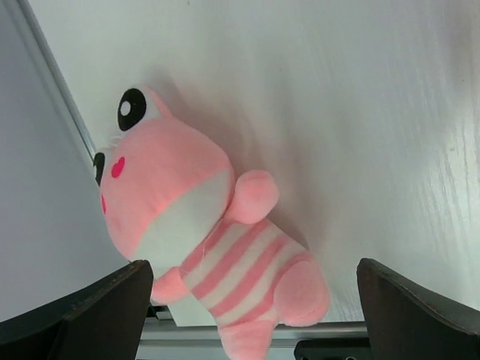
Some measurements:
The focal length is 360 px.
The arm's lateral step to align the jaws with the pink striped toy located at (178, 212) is 4 centimeters left.
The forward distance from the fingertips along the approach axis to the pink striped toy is 6 centimeters.
